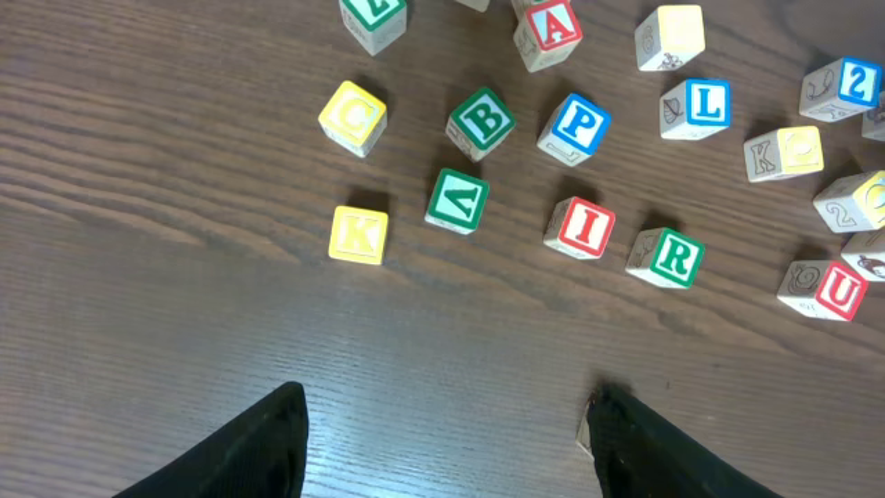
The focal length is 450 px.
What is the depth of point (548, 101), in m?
0.304
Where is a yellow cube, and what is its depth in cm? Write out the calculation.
Pixel: (354, 112)
Edges: (337, 143), (371, 95)
Size in pixels = √((371 − 337)² + (143 − 95)²) = 59 px
Physical size ≈ 3.4 cm
Distance = focal length × physical size / size in pixels = 450 × 3.4 / 59 = 25.9 cm
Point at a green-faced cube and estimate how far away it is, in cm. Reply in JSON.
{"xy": [665, 255], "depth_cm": 27.6}
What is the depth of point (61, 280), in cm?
26.8
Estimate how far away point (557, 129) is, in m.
0.272
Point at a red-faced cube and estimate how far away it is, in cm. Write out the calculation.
Pixel: (582, 222)
Edges: (569, 255), (590, 203)
Size in pixels = √((590 − 569)² + (255 − 203)²) = 56 px
Physical size ≈ 3.4 cm
Distance = focal length × physical size / size in pixels = 450 × 3.4 / 56 = 27.3 cm
